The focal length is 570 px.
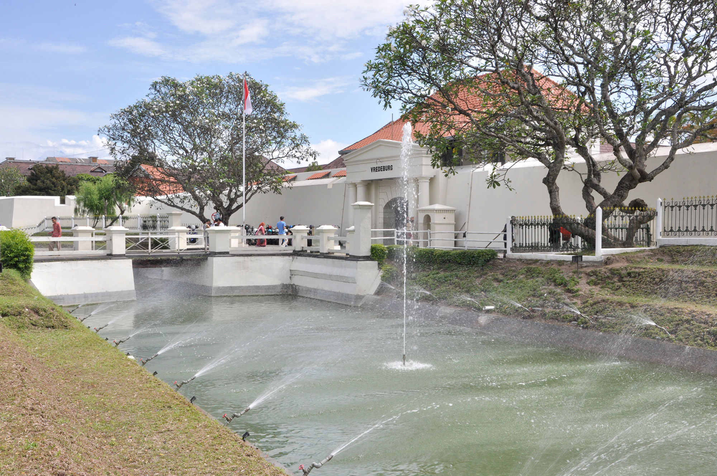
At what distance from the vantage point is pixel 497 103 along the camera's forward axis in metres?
17.5

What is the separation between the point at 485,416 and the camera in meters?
7.68

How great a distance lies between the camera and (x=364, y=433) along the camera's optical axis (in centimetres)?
706

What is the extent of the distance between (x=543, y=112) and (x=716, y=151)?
18.1 ft

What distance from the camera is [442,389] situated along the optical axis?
8.99 m

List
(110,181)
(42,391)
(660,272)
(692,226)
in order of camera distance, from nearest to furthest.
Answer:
(42,391) < (660,272) < (692,226) < (110,181)

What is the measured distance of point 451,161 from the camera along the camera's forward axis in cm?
1827

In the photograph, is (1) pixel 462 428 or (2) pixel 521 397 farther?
(2) pixel 521 397

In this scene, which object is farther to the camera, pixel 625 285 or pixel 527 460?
pixel 625 285

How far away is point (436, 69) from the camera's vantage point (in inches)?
660

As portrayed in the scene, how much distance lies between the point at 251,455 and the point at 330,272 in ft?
49.3

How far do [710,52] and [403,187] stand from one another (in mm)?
14324

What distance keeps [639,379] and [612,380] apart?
0.47 m

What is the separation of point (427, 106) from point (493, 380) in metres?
10.3

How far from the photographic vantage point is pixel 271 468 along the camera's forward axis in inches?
199

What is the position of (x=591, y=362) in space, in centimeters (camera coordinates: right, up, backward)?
(439, -234, -1070)

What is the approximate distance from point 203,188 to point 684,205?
2199cm

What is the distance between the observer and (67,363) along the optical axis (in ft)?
25.9

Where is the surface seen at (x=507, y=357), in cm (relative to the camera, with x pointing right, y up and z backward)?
(294, -235, -1120)

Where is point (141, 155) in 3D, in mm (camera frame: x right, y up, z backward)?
(-11334, 4333, -29719)

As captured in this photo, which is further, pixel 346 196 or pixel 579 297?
pixel 346 196

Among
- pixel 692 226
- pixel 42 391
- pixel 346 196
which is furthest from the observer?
pixel 346 196

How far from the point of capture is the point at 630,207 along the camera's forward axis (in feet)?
53.7
